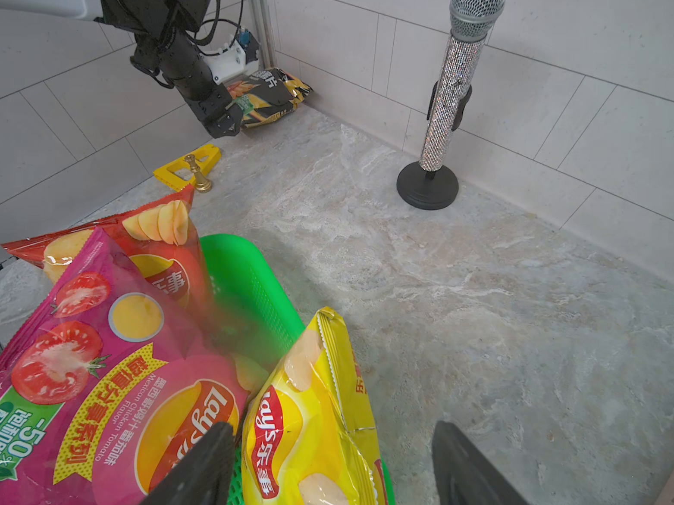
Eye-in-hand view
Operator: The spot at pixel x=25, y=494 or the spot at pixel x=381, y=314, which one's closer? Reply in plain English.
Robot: Closer: the spot at pixel x=25, y=494
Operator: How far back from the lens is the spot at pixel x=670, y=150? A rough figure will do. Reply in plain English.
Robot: Close to 0.39 meters.
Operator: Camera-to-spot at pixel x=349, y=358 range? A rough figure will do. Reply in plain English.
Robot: I'd say 0.22 meters.
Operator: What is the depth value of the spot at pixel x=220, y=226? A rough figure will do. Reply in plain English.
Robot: 0.54 meters.
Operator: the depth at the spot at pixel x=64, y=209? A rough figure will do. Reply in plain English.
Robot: It's 0.58 meters away.
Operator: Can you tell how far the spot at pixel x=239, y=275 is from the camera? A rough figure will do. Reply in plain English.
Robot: That's 0.39 meters.
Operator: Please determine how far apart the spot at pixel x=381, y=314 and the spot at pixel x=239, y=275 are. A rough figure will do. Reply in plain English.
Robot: It's about 0.21 meters.
